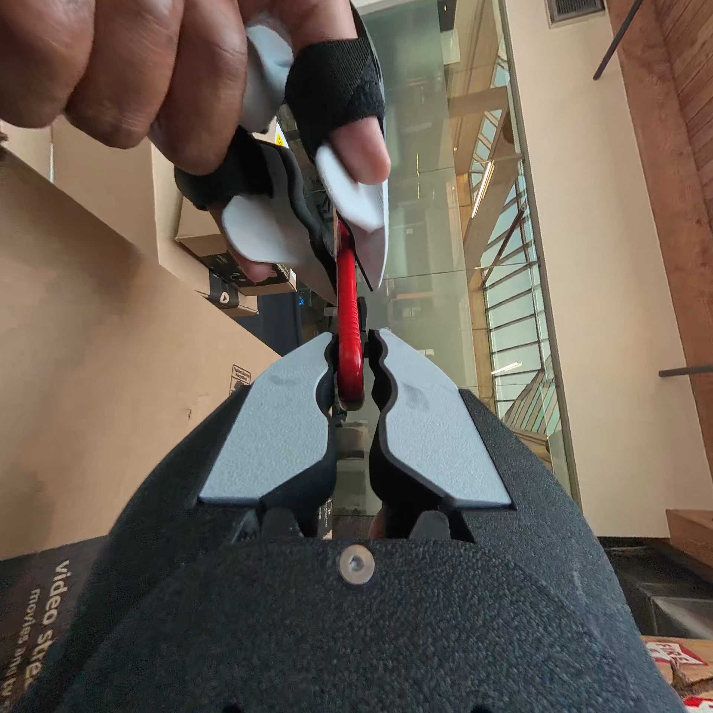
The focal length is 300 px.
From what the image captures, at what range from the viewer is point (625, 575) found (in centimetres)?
187.3

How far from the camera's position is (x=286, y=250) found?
14.8 cm

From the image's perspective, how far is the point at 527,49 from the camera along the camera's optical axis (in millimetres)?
2584

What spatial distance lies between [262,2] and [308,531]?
17.8 cm

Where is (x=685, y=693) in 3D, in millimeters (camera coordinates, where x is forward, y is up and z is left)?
(652, -734, -718)

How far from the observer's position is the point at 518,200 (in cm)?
248.7

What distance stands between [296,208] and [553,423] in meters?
2.567

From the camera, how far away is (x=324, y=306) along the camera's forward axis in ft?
10.450

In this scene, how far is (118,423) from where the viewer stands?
0.142 metres

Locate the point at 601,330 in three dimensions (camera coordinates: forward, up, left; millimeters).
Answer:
(2142, 188, -1754)

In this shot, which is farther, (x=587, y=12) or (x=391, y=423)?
(x=587, y=12)

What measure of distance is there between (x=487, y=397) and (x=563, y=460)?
0.659m

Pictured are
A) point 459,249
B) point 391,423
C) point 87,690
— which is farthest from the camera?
point 459,249

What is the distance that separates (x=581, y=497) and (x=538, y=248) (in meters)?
1.827

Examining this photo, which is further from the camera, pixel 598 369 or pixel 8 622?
pixel 598 369

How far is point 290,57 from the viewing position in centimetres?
11.9

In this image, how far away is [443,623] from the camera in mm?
44
